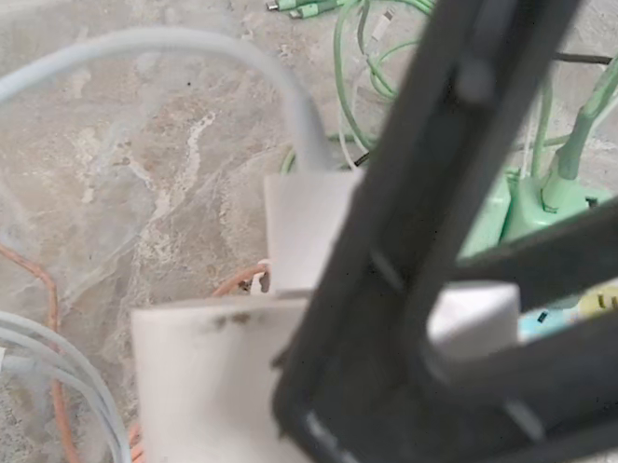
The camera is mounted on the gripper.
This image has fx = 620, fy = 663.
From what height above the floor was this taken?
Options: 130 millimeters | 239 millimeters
239 millimeters
